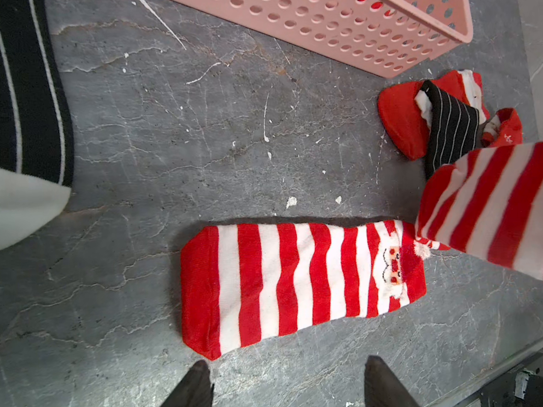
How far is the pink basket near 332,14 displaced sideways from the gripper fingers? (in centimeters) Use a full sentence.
The side-to-side move that centers the gripper on the pink basket is 3.4cm right.
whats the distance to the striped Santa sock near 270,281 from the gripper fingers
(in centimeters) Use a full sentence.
From the fingertips, the distance to the striped Santa sock near 270,281 comes to 11.0cm.
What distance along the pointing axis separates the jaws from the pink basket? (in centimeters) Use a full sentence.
The approach-axis offset between the TCP and the pink basket is 19.3cm.
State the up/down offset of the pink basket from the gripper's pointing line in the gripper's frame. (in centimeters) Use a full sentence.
In the gripper's own frame, the pink basket's up/down displacement from the approach line is 11.7cm up.
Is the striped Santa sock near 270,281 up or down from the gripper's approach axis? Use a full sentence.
To aim directly at the striped Santa sock near 270,281, the end effector must shift, in its own frame, down.
